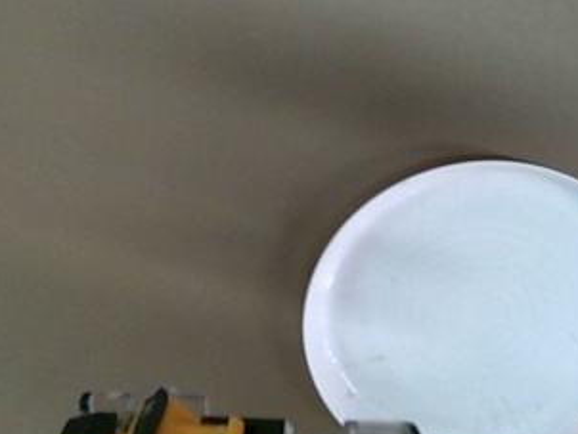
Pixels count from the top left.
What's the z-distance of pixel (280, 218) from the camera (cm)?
The camera is 38.9 cm from pixel (280, 218).

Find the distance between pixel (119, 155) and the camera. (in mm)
Somewhere near 390 mm.

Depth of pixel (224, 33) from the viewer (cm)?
It's roughly 36.4 cm from the lens.

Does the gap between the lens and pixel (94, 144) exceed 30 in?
no

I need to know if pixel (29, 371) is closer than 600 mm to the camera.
yes

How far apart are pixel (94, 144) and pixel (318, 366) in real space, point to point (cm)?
~16.7 cm

